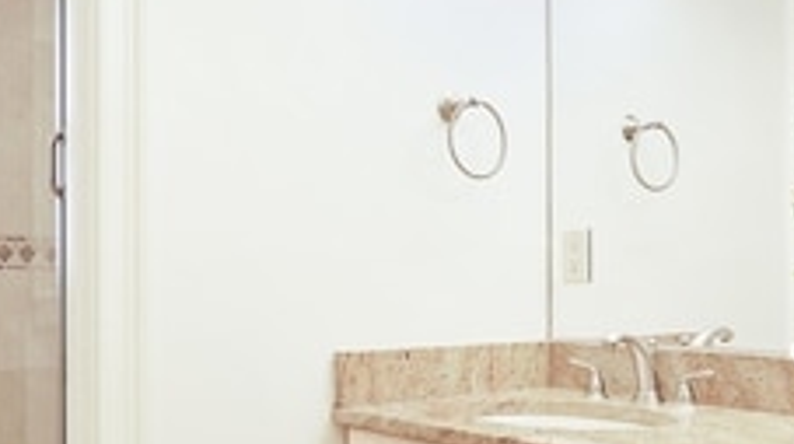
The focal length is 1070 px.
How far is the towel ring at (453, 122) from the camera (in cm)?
217.8
